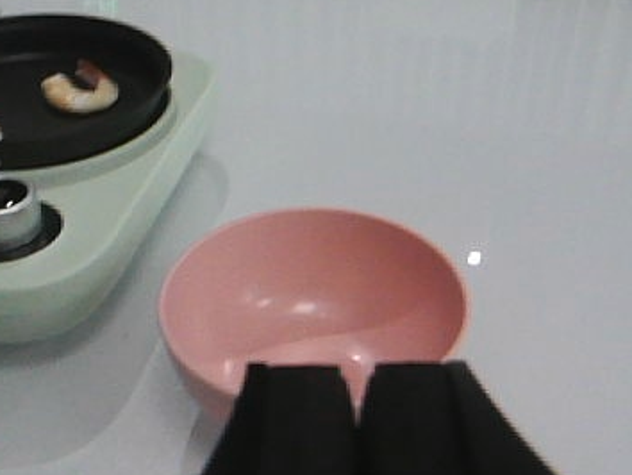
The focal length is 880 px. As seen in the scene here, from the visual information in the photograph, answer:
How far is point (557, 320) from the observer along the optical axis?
0.46m

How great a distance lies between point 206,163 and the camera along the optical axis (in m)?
0.58

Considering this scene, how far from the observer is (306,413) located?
10.1cm

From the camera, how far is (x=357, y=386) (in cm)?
39.9

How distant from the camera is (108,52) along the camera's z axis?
22.17 inches

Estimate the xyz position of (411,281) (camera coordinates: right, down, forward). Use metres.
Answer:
(0.047, 0.021, 0.433)

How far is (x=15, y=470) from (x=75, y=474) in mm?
25

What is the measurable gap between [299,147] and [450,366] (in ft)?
1.63

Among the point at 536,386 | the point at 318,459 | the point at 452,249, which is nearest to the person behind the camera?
the point at 318,459

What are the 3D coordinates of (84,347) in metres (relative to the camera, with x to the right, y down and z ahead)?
(-0.113, 0.054, 0.440)

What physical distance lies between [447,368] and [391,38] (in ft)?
2.21

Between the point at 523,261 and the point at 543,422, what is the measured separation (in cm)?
12.1

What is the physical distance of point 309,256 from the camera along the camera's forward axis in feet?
1.51

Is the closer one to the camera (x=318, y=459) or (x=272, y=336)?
(x=318, y=459)

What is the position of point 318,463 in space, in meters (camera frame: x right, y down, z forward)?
(0.000, 0.023, 0.092)

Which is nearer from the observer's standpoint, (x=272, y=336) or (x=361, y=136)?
(x=272, y=336)

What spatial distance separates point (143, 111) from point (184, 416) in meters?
0.17

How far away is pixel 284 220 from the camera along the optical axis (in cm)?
44.3

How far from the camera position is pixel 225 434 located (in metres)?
0.10

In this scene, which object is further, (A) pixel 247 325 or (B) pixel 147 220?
(B) pixel 147 220

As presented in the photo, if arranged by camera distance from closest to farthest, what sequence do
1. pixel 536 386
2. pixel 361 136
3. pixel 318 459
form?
1. pixel 318 459
2. pixel 536 386
3. pixel 361 136

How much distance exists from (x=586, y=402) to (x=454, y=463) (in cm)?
34.6

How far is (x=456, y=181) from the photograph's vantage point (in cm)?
57.2
